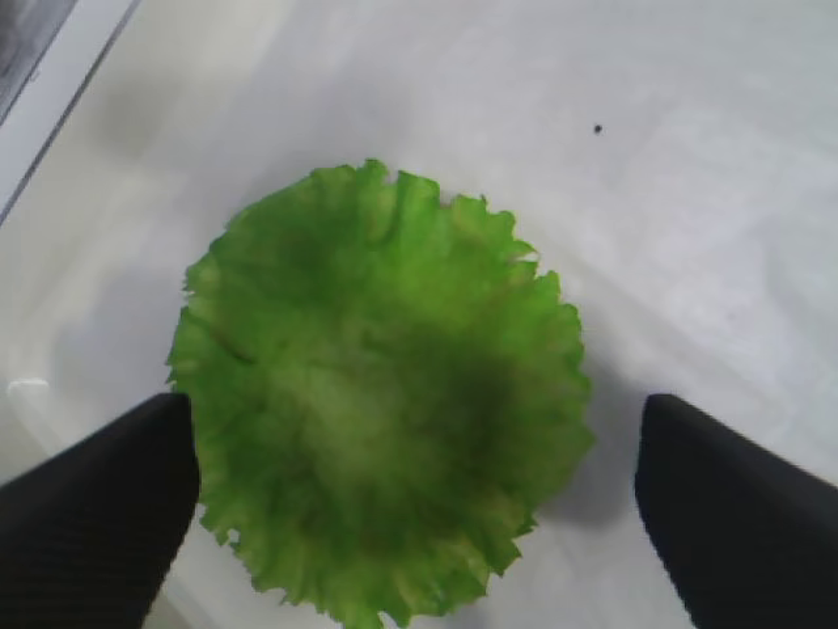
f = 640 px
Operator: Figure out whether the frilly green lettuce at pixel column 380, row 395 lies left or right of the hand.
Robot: left
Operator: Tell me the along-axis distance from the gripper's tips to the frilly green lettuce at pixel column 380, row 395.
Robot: 1.7 in
